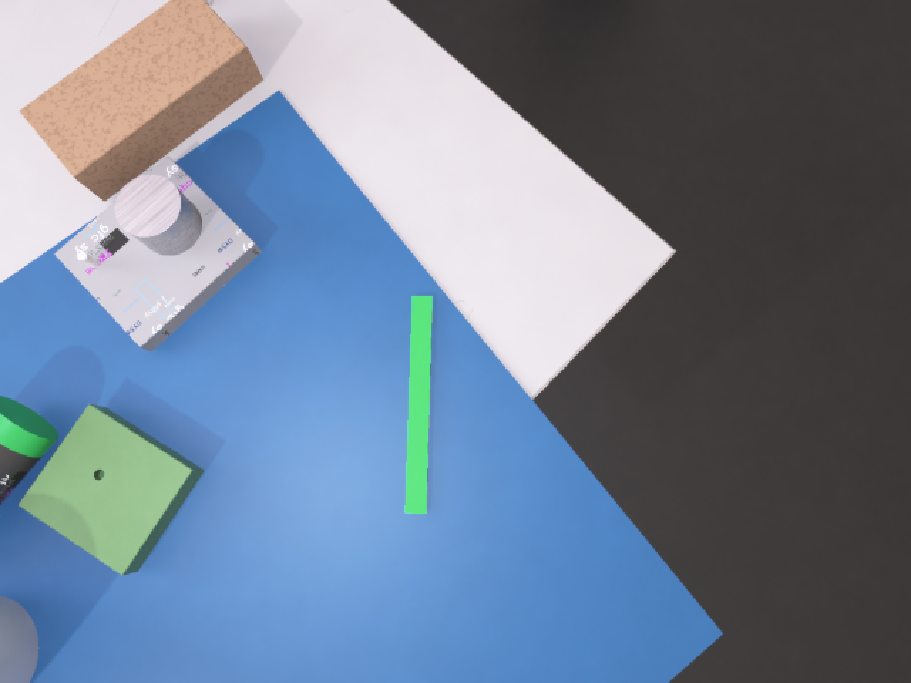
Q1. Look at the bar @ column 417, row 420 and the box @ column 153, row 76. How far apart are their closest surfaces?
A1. about 21.7cm

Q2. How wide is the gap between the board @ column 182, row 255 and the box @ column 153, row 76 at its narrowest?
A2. about 1.5cm

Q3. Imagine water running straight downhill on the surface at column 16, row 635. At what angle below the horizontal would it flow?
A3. about 84°

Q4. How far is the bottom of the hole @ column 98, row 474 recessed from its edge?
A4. about 0.7cm

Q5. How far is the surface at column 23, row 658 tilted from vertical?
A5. about 6°

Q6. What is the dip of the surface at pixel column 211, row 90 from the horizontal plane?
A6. about 90°

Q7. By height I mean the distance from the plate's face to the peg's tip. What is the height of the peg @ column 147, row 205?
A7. about 3.8cm

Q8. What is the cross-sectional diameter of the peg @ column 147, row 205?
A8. about 4.5cm

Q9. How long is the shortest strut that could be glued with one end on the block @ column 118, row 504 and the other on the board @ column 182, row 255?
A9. about 5.0cm

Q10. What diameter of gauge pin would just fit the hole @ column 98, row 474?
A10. about 0.7cm

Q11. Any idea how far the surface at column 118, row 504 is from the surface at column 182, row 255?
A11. about 17.9cm

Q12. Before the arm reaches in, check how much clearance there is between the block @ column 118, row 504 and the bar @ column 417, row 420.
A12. about 14.3cm

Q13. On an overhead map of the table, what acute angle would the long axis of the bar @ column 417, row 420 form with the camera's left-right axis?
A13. about 89°

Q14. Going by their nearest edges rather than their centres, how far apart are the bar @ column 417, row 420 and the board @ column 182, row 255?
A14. about 12.0cm

